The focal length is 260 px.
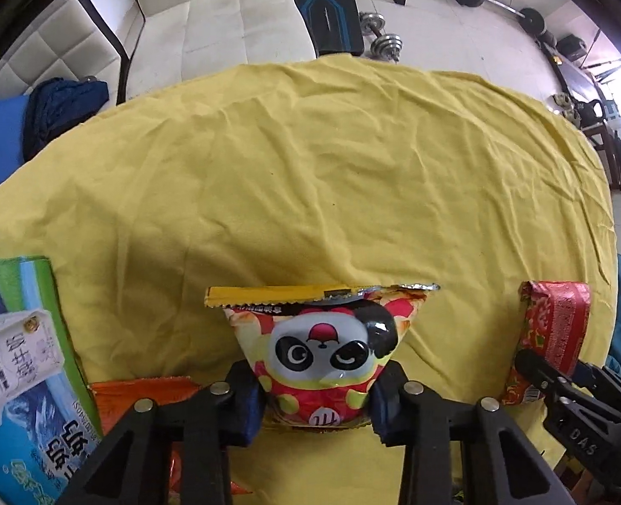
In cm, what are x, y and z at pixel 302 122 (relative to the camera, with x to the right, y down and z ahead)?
(-0.3, -5.7, 10.4)

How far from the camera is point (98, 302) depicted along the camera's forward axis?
0.096 metres

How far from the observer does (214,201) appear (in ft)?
0.322

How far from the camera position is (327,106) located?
4.17 inches

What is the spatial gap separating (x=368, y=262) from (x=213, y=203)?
0.069 metres

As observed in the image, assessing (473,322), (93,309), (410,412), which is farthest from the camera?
(473,322)

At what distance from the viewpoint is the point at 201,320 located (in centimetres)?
10.4

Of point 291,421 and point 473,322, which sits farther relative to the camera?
point 473,322

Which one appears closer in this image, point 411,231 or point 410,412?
point 410,412

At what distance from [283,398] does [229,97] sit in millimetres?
125

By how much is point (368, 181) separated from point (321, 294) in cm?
5.5

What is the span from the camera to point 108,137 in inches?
3.50

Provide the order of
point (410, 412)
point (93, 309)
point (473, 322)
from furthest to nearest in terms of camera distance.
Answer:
point (473, 322), point (93, 309), point (410, 412)

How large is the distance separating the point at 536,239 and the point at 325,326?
0.486 feet

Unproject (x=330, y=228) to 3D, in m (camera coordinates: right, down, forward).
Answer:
(0.008, -0.010, 0.107)

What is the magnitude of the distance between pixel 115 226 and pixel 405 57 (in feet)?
4.026

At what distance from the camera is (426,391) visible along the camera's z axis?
7.1 centimetres

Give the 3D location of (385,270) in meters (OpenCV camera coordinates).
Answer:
(0.033, 0.008, 0.111)

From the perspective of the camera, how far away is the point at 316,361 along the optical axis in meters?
0.076

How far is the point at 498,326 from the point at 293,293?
12.6 centimetres

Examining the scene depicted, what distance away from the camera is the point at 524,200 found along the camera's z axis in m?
0.117

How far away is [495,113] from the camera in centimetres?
11.6

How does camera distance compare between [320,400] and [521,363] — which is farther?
[521,363]
